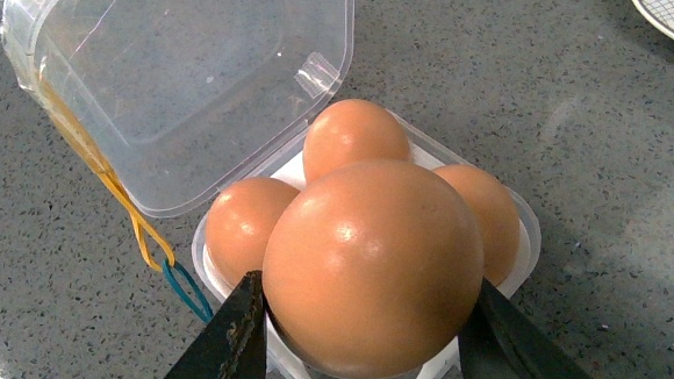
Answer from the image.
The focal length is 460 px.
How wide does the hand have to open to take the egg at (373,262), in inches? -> 1.7 inches
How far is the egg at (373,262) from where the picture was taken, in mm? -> 79 millimetres
